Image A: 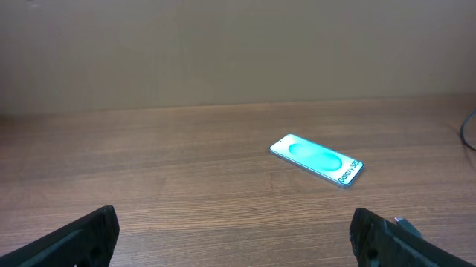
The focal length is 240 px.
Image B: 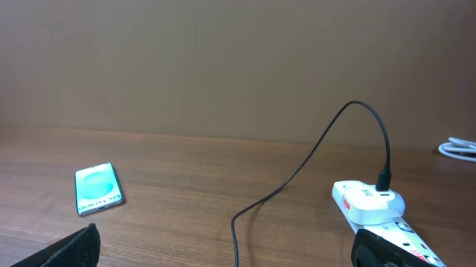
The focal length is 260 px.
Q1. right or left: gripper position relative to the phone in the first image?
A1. Left

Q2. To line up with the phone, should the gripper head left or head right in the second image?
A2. Left

